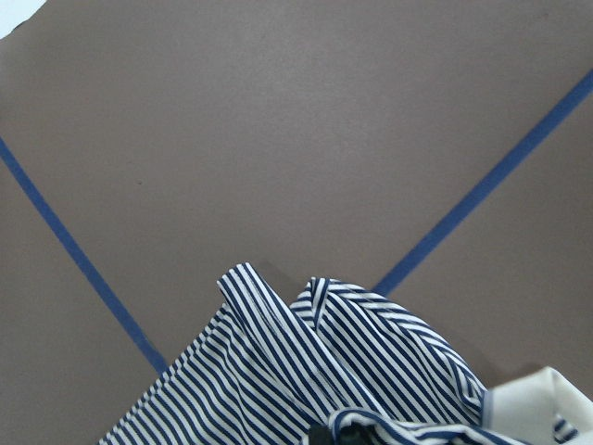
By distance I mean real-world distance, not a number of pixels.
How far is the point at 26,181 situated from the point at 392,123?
11.86 inches

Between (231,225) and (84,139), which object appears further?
(84,139)

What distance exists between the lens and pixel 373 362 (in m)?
0.258

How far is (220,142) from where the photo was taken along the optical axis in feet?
1.075

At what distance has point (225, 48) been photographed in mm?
345

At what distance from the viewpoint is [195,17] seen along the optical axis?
359mm

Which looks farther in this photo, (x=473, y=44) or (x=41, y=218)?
(x=41, y=218)

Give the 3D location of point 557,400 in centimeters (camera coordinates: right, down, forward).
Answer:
(14.7, 10.2, 24.2)

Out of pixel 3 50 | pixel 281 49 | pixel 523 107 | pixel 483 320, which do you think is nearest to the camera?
pixel 483 320

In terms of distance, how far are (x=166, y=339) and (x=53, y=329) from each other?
0.094 meters

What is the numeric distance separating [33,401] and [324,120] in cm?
29.7

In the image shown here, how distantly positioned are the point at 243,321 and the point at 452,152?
0.586 feet

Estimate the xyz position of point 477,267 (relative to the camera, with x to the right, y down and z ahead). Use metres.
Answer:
(0.113, 0.029, 0.270)

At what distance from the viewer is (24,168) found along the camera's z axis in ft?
1.186

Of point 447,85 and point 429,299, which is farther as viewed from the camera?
point 447,85

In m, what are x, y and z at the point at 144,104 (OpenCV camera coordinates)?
(-0.126, -0.095, 0.350)

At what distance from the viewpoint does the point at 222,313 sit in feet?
0.962

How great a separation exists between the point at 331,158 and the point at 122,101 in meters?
0.184

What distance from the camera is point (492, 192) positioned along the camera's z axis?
278mm

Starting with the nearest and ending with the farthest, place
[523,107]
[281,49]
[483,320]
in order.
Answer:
1. [483,320]
2. [523,107]
3. [281,49]

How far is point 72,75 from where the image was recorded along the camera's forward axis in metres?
0.372

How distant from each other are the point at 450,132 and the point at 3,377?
14.76 inches

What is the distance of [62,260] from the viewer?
1.095 ft
